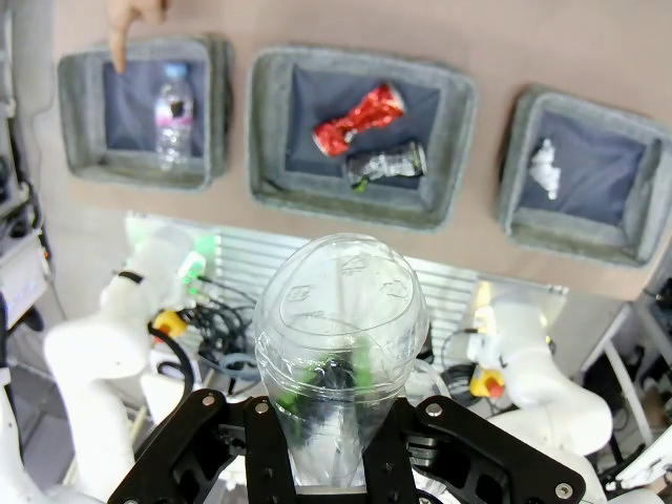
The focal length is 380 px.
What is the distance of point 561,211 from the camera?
54.6cm

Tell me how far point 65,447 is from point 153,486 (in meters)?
4.184

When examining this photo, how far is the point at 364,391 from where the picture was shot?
93 mm

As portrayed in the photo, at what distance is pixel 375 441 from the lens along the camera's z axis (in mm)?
92

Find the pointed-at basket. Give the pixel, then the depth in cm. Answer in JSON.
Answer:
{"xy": [143, 110], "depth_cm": 54.7}

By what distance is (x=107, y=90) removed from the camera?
528mm

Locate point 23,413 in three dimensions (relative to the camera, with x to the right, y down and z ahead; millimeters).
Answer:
(-3013, 1484, 2614)

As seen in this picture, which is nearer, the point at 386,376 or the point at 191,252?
the point at 386,376

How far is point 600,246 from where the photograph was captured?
534mm

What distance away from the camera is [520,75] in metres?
0.455

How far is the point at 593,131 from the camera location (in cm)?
46.6

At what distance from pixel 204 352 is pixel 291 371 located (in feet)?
3.291

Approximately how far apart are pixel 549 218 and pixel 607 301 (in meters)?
1.477

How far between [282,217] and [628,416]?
2.700 meters

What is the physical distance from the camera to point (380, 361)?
0.096 metres

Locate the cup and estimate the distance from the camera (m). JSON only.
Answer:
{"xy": [340, 347], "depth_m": 0.097}

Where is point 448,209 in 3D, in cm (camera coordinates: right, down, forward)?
(15.6, -6.9, 50.5)

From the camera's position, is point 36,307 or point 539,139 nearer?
point 539,139

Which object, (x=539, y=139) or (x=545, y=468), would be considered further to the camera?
(x=539, y=139)
